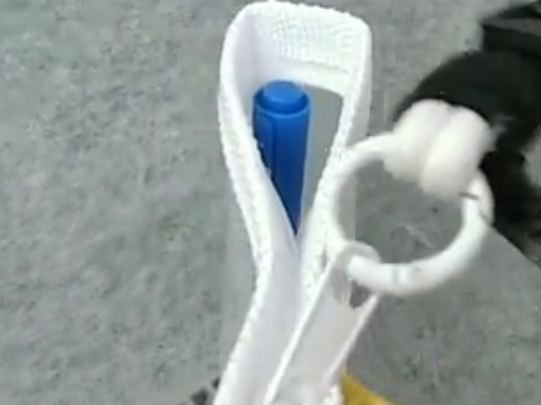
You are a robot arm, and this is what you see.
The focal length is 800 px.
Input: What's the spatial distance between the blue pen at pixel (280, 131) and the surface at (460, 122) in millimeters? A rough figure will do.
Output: 36
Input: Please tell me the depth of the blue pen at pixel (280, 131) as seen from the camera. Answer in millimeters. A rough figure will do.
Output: 155
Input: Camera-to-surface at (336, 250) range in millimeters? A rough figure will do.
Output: 121
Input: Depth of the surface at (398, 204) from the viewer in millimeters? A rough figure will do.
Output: 382
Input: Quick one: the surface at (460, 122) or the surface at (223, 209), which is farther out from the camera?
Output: surface at (223, 209)
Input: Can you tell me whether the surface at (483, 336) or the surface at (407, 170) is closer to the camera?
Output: surface at (407, 170)
